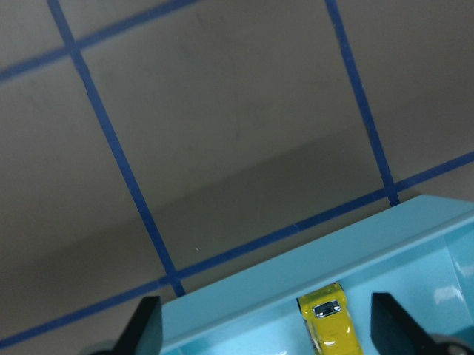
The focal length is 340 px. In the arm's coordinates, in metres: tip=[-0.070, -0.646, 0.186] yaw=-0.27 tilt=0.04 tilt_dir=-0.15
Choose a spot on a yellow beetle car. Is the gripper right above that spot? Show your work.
Yellow beetle car: at (323, 307)
Going straight down, the gripper lands at: (243, 218)
Gap right in the image ≈ 0.075 m
Gap up in the image ≈ -0.082 m
Image right, in the arm's axes = (cos(yaw), sin(yaw)) = (cos(-0.27), sin(-0.27)) = (0.964, -0.267)
Image up, in the arm's axes = (-sin(yaw), cos(yaw)) = (0.267, 0.964)
Move = gap right × image right + gap up × image up = 0.075 × (0.964, -0.267) + (-0.082) × (0.267, 0.964) = (0.050, -0.099) m
New position = tip + move = (-0.070, -0.646) + (0.050, -0.099) = (-0.020, -0.745) m
Distance to move = √(0.050² + (-0.099)²) = 0.111 m
Lined up (within 0.02 m)? 0.111 ≥ 0.02, so no
